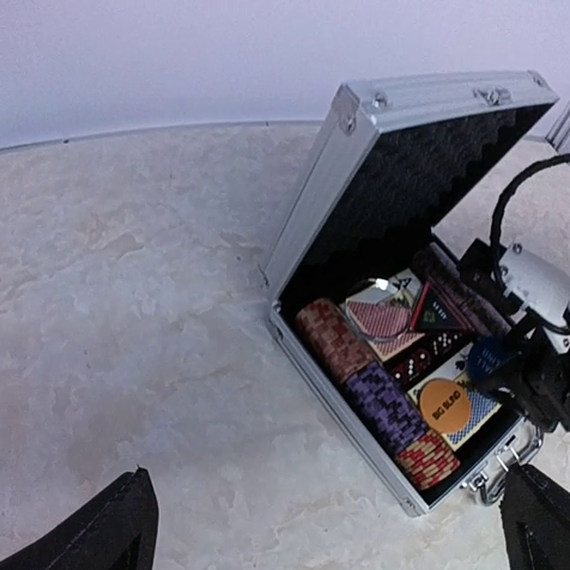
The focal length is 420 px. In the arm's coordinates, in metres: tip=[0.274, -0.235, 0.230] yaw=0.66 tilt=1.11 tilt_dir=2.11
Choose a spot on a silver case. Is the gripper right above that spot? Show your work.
Silver case: pixel (373, 108)
Going straight down, the gripper lands at: (256, 539)
Offset right in the picture ≈ 0.020 m
Offset up in the picture ≈ 0.154 m
Picture right, in the arm's axes = (cos(yaw), sin(yaw)) = (cos(0.66), sin(0.66)) = (0.790, 0.613)
Picture up, in the arm's axes = (-sin(yaw), cos(yaw)) = (-0.613, 0.790)
Move = offset right × picture right + offset up × picture up = 0.020 × (0.790, 0.613) + 0.154 × (-0.613, 0.790) = (-0.079, 0.134) m
New position = tip + move = (0.274, -0.235) + (-0.079, 0.134) = (0.195, -0.101) m
Distance to move = √((-0.079)² + 0.134²) = 0.156 m
Lined up (within 0.02 m)? 0.156 ≥ 0.02, so no
